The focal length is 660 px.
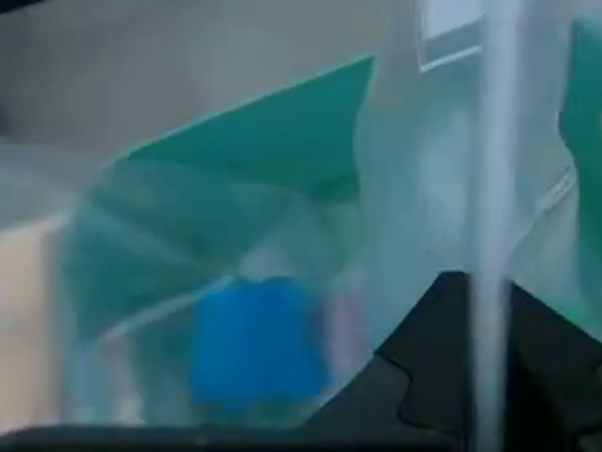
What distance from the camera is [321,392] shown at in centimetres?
37.7

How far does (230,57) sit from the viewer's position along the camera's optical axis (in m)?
1.64

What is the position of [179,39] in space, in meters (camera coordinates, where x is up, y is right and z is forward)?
(0.476, -0.304, 1.700)

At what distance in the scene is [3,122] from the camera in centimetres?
167.7

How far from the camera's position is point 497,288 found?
0.09 metres

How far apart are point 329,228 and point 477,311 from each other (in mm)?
356

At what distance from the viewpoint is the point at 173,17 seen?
1739 mm

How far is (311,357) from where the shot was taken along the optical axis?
38.3cm

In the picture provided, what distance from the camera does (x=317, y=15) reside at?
1.66 metres

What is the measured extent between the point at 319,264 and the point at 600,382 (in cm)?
36.7

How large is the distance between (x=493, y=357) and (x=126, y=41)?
5.845 ft

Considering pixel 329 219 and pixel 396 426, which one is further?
pixel 329 219

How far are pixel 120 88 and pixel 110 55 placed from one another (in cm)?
11.8

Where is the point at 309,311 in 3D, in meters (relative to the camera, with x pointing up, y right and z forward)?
(-0.051, 0.006, 0.400)

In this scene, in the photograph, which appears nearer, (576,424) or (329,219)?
(576,424)

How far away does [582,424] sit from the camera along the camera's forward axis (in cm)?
5.7

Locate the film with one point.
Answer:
[485,124]

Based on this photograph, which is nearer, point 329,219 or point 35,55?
point 329,219
